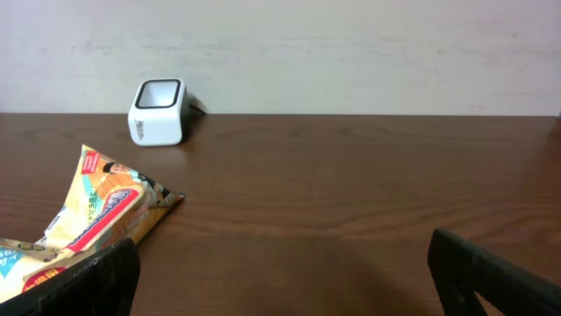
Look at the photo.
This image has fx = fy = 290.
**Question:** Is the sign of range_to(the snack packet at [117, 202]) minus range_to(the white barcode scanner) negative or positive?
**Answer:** negative

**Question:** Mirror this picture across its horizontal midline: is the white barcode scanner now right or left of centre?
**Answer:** left

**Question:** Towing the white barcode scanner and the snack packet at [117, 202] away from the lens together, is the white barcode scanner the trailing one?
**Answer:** no

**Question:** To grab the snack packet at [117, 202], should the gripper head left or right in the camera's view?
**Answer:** left

